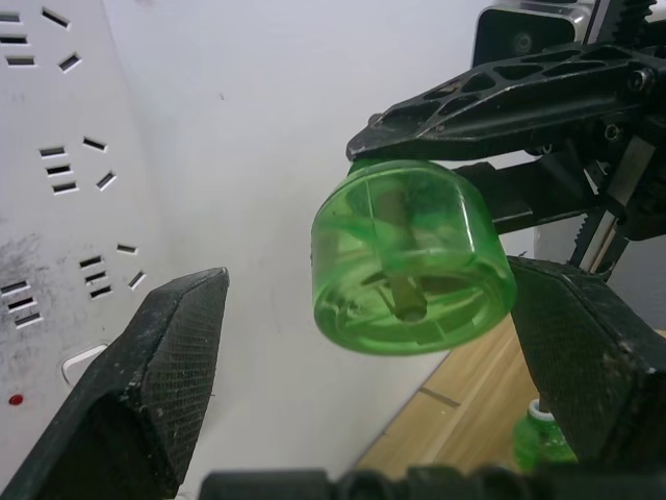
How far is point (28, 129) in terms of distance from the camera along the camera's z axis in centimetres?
14.7

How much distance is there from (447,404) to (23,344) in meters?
0.378

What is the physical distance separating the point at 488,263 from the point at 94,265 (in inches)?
6.24

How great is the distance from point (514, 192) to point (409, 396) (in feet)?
1.275

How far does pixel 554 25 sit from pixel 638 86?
56 mm

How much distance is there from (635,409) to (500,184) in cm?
8.3

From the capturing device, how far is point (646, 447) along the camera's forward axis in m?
0.061

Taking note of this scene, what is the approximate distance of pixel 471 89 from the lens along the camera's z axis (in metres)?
0.102

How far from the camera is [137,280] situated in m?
0.188

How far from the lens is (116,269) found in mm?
179

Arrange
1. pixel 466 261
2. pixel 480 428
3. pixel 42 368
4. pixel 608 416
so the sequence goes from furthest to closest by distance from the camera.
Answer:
pixel 480 428
pixel 42 368
pixel 466 261
pixel 608 416

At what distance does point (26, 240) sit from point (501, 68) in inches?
6.75

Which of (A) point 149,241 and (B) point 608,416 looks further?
(A) point 149,241

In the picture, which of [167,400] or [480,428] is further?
[480,428]

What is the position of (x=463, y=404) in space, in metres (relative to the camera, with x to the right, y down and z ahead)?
(0.134, 0.162, 0.418)

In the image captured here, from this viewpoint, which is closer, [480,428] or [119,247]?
[119,247]

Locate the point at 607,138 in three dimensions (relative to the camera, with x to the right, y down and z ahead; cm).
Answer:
(7.2, -2.9, 10.7)

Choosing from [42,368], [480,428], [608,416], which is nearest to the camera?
[608,416]

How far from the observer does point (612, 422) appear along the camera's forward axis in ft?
0.210

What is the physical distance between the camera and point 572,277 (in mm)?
78

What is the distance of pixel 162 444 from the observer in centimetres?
6.6

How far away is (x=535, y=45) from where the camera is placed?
14.5 centimetres

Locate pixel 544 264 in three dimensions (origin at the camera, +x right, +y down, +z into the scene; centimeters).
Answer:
(4.6, 0.4, 8.9)
